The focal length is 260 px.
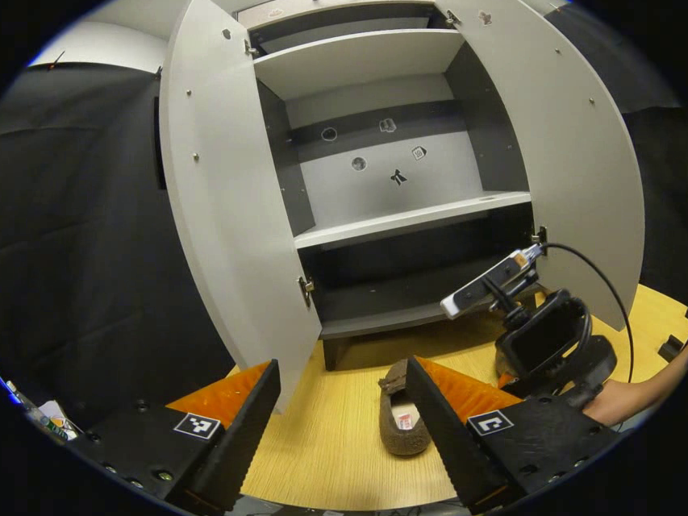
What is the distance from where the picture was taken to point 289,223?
461 mm

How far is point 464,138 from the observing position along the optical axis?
23.15 inches

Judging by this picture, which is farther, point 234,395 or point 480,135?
point 480,135

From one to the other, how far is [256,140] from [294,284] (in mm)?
285

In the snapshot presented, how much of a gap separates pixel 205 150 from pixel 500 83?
1.662ft

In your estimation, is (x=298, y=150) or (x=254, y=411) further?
(x=298, y=150)

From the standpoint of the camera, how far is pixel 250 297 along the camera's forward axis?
28.7 cm

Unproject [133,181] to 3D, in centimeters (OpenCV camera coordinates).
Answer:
(-73.0, -28.8, 62.9)

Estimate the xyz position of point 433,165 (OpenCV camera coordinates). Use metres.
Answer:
(0.242, -0.282, 0.625)

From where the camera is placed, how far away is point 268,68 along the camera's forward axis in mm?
398

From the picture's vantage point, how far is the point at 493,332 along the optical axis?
1.560 ft

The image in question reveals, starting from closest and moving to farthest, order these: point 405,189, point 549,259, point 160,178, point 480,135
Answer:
1. point 160,178
2. point 549,259
3. point 480,135
4. point 405,189

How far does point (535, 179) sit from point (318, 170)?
52.4 centimetres

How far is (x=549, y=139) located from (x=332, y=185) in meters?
0.53

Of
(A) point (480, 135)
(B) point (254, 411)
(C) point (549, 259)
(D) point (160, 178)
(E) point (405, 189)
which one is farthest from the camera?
(E) point (405, 189)

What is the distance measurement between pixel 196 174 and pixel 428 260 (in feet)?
1.98

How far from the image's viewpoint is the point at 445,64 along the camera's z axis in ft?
1.51

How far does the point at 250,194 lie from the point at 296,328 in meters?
0.24

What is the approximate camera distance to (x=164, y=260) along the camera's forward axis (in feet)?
2.44

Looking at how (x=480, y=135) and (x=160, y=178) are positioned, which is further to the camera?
(x=480, y=135)

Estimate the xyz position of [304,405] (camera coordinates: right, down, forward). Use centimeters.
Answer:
(-7.7, 32.3, 41.9)

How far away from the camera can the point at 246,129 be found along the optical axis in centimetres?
34.0

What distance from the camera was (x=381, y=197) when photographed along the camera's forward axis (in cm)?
66.6
